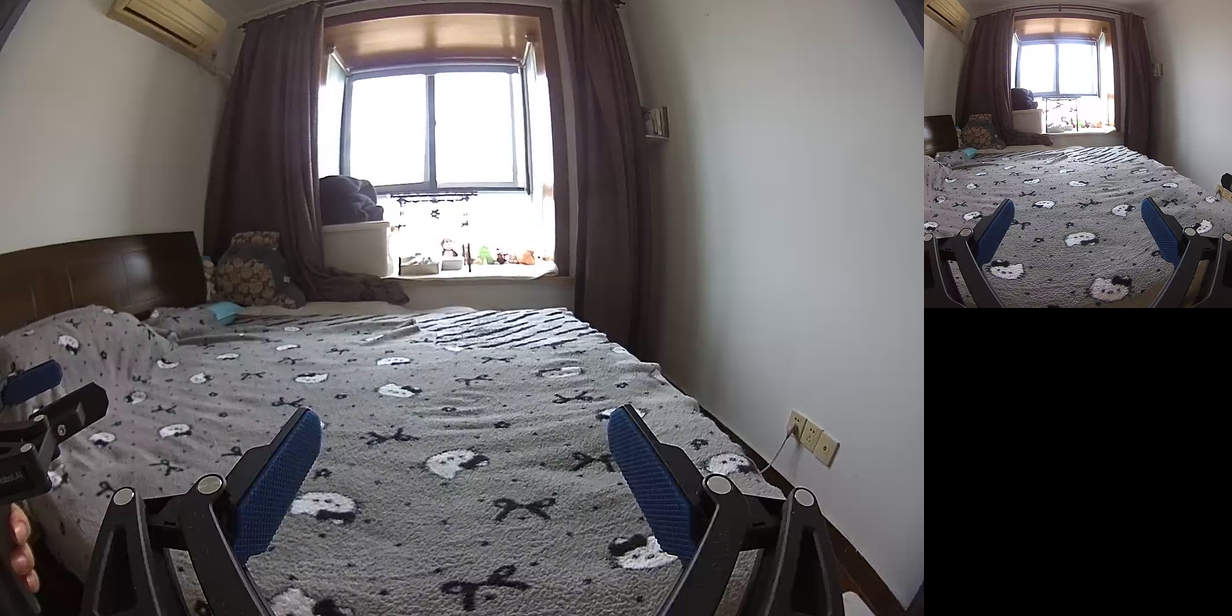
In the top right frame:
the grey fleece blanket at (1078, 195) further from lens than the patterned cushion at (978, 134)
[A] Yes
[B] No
[B]
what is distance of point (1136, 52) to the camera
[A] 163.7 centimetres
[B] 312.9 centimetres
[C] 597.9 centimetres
[A]
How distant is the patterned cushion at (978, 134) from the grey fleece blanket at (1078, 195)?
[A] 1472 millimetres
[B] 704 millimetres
[A]
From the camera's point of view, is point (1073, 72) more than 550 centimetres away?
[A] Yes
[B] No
[B]
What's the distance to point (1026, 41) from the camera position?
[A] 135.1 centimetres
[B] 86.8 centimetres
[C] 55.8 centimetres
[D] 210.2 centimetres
[D]
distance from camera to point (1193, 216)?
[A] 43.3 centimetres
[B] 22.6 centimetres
[A]
